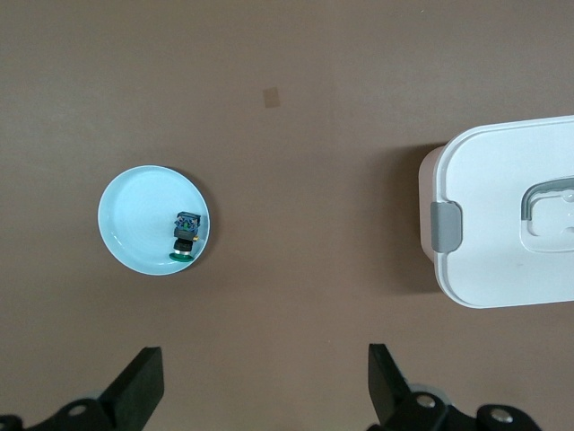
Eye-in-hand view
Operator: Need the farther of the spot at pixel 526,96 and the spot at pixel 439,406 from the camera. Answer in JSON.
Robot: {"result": "spot at pixel 526,96"}
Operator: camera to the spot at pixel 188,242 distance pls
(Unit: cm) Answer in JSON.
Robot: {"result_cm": 56.8}
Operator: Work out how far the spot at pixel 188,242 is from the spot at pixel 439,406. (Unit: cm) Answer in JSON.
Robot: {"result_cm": 51.1}
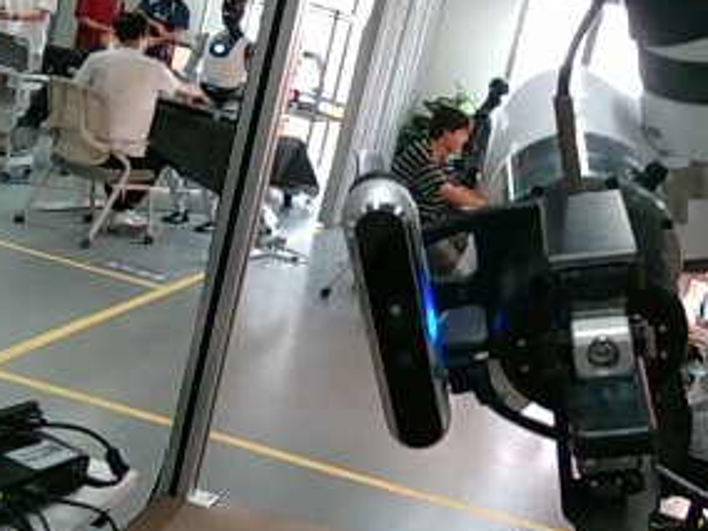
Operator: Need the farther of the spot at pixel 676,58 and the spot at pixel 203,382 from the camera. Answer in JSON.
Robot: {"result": "spot at pixel 203,382"}
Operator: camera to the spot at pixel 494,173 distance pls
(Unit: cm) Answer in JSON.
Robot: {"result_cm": 43.7}
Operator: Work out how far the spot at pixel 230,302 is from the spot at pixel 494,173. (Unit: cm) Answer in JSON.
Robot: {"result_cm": 80.0}
